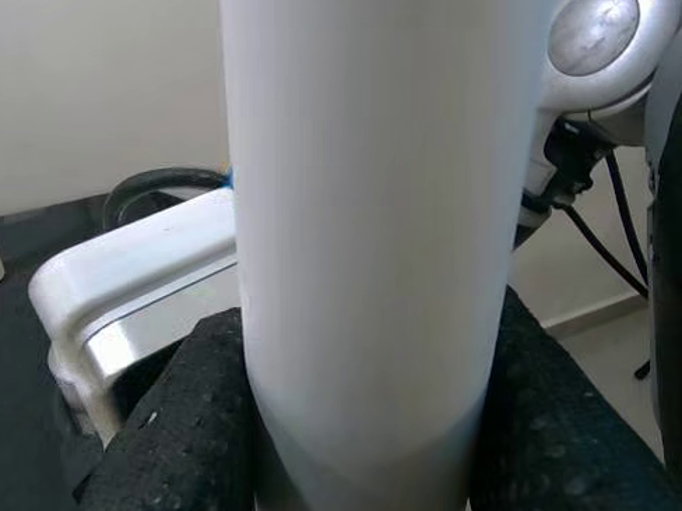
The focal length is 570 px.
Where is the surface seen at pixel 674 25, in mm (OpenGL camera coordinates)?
(138, 95, -245)

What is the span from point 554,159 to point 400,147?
26.7 cm

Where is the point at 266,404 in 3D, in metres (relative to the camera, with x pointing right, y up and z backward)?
(-0.009, -0.018, -0.069)

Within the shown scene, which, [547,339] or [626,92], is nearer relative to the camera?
[547,339]

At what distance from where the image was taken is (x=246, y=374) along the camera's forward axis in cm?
7.2

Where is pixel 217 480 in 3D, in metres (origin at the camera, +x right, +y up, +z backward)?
(-0.013, -0.024, -0.059)

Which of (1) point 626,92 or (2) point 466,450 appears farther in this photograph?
(1) point 626,92

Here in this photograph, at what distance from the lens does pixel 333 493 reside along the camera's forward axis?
70 mm

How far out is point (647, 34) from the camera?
0.250m

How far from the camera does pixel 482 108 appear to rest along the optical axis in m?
0.064

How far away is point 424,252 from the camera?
0.192 feet

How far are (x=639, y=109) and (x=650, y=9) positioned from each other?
4.1 cm

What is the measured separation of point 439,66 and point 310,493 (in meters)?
0.054

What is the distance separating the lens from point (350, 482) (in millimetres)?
69

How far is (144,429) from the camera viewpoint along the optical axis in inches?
2.45

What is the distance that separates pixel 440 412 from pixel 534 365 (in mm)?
14

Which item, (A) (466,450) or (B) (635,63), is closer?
(A) (466,450)

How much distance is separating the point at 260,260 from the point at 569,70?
25.3 cm

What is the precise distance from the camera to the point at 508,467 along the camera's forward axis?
64 mm

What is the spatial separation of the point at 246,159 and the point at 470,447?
4.5 centimetres

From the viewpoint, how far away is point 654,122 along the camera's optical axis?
233mm
